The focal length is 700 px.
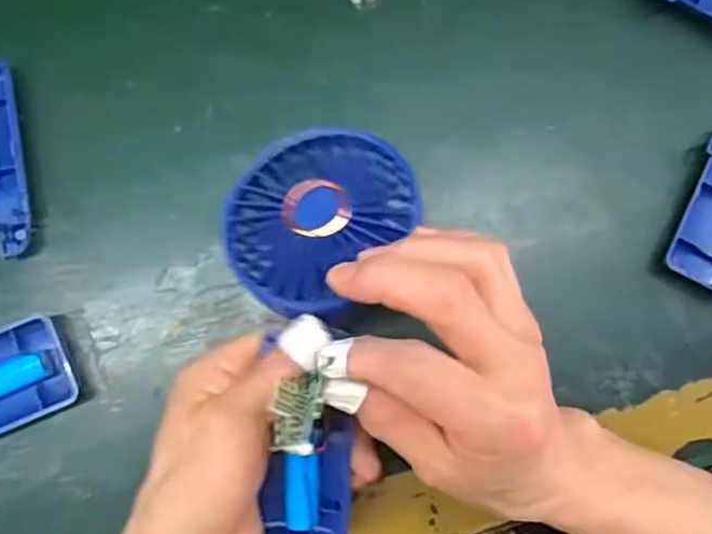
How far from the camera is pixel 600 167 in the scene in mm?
371

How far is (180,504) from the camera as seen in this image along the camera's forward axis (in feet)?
0.87

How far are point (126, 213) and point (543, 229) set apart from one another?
214 millimetres

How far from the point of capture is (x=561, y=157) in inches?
14.48

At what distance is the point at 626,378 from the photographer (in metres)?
0.36

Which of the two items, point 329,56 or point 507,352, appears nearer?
point 507,352

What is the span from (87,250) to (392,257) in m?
0.18

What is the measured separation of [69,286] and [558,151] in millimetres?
259

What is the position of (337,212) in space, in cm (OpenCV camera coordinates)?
(-0.7, -2.3, 29.4)

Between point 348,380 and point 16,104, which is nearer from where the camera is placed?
point 348,380

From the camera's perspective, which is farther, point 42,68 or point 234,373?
point 42,68

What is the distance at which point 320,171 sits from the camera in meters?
0.31

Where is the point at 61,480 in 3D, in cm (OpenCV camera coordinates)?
(-13.9, 10.2, 34.4)

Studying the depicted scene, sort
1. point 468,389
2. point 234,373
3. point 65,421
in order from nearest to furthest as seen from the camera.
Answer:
point 468,389
point 234,373
point 65,421

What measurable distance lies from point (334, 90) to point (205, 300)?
127 mm

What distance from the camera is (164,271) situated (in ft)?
1.17

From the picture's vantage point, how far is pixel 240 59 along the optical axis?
36.7 centimetres

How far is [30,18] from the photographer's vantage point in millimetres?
362

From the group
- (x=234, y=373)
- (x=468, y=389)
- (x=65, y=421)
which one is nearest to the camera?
(x=468, y=389)

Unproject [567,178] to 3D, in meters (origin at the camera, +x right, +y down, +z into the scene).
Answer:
(0.114, -0.048, 0.368)

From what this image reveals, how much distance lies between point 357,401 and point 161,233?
159mm

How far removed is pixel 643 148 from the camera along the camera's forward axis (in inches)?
14.68

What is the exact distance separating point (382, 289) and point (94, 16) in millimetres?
234
